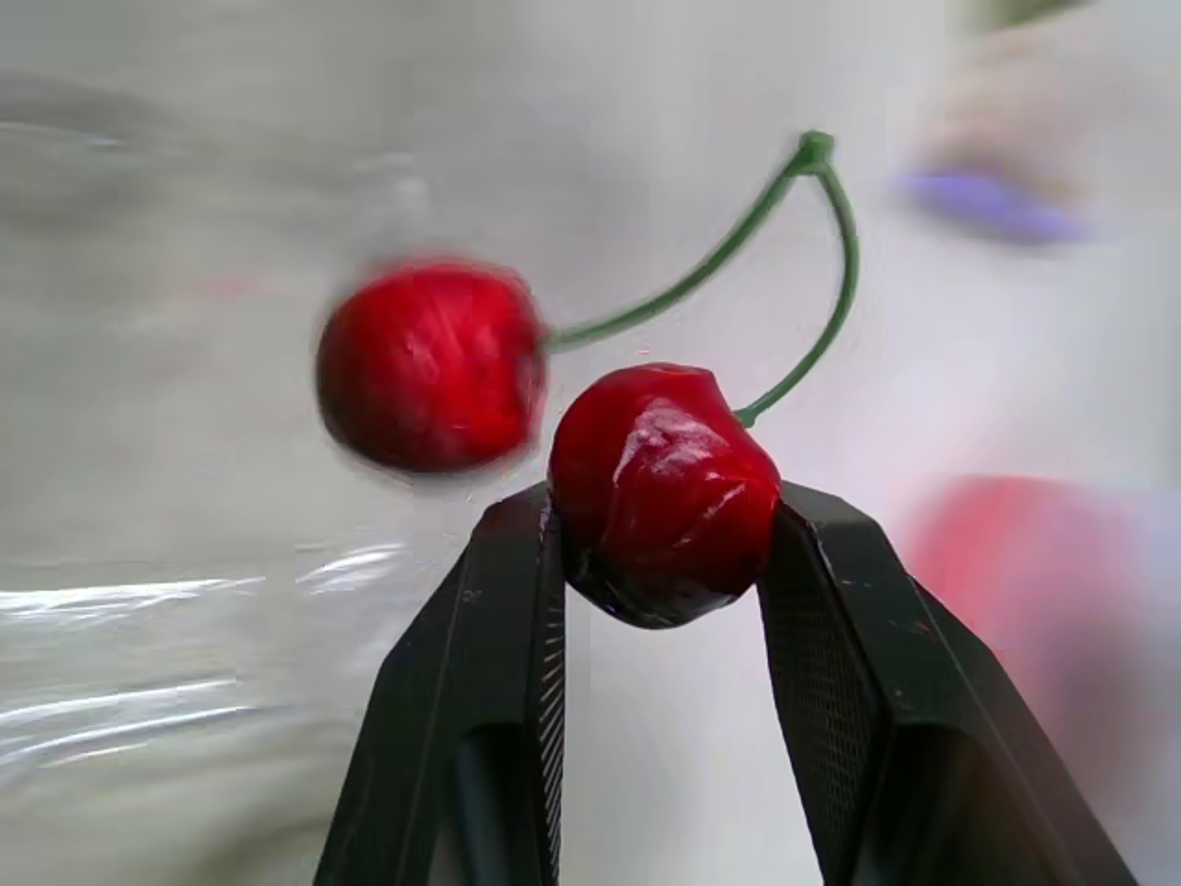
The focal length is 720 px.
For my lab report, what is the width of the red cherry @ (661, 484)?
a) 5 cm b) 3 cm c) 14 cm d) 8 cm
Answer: b)
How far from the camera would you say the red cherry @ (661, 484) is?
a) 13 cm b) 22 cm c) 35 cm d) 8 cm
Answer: d)
